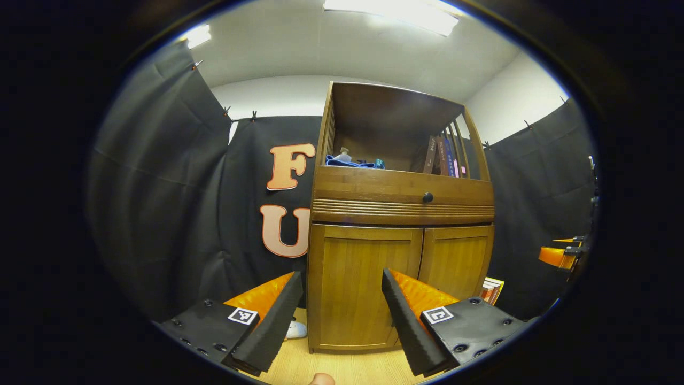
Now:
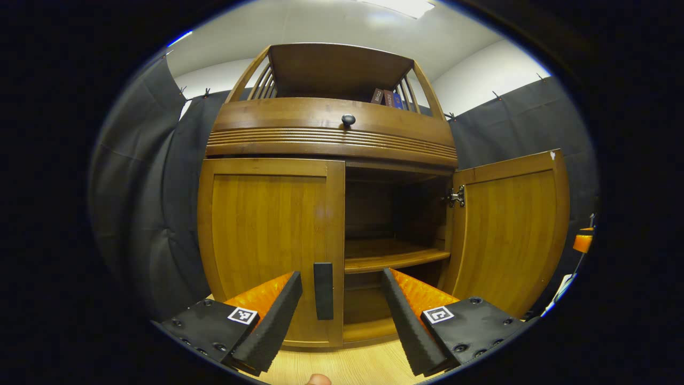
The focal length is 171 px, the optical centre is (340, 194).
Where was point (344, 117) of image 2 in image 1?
[425, 195]
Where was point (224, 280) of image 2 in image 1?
[320, 312]
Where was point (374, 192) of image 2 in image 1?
hidden
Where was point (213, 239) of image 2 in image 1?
[318, 284]
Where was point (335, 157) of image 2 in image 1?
[416, 225]
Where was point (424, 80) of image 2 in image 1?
[474, 133]
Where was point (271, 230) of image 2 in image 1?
[370, 277]
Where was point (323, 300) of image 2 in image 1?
hidden
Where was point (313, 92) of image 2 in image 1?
[369, 131]
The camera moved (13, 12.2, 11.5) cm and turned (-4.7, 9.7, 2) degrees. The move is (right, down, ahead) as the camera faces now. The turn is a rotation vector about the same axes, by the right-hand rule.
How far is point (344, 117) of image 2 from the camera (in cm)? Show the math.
Same point in image 1: (425, 195)
Lens distortion: too large to triangulate
Estimated depth: about 28.6 cm
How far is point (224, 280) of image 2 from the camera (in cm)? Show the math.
Same point in image 1: (320, 312)
Lens distortion: too large to triangulate
Estimated depth: about 24.1 cm
